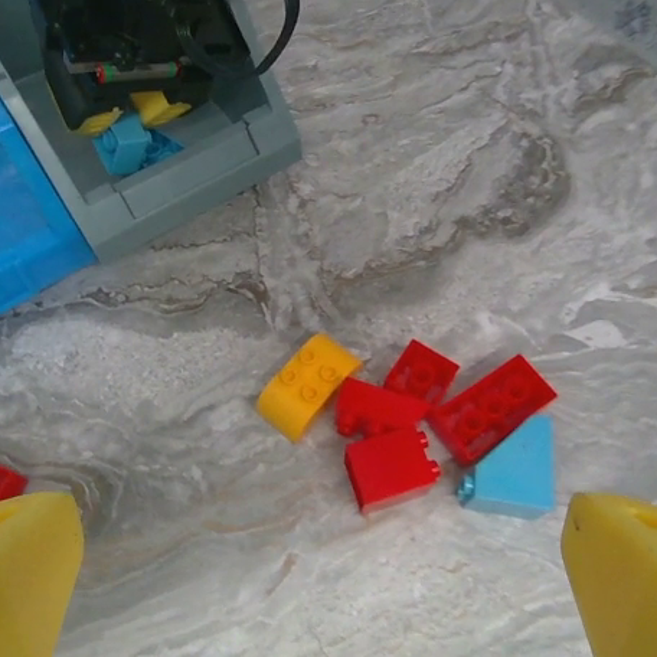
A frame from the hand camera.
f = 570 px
[request] Is there more horizontal room between the long red brick near (492, 405) and the right edge of the photo than between it and the left edge?
[reply] no
[request] Which way should the gripper move sideways to bump into the blue wedge, right or left, from the camera's view?
[reply] right
[request] Tap the yellow-orange brick near (307, 386) on its left side, camera view. Does the yellow-orange brick near (307, 386) end up farther or closer, relative to the blue wedge?
[reply] closer
[request] Measuring each object's horizontal distance from the right edge of the image, which is farther, the long red brick near (492, 405) or the yellow-orange brick near (307, 386)?
[reply] the yellow-orange brick
